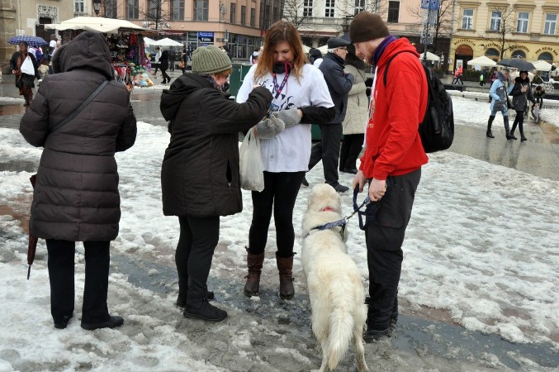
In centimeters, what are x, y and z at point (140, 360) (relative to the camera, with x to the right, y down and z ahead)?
(-80, 101, 312)

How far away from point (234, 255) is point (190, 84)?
6.69 feet

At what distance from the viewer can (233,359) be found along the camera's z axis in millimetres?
3160

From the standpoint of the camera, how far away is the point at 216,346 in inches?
130

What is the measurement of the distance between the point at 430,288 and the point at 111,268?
262 centimetres

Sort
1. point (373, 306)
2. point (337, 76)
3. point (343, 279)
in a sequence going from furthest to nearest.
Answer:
point (337, 76) → point (373, 306) → point (343, 279)

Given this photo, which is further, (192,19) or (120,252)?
(192,19)

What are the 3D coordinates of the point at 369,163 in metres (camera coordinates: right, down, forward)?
(0.57, -0.14, 3.33)

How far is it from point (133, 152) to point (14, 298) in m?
5.49

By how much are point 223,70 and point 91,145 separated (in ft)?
3.00

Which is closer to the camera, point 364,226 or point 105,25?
point 364,226

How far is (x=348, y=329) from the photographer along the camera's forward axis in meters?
2.76

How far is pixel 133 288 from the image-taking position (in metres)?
4.10

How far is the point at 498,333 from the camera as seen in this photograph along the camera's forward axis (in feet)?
11.7

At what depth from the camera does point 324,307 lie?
2.88m

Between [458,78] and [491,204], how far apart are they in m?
36.5

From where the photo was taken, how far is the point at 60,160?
308 centimetres

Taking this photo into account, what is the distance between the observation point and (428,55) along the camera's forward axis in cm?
4441

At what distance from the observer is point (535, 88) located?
19630 millimetres

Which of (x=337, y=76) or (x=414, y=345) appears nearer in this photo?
(x=414, y=345)

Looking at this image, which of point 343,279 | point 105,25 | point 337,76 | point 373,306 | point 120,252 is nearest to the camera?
point 343,279

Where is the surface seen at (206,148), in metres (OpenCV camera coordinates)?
(-0.44, -0.23, 3.26)

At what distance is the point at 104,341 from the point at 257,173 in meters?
1.41
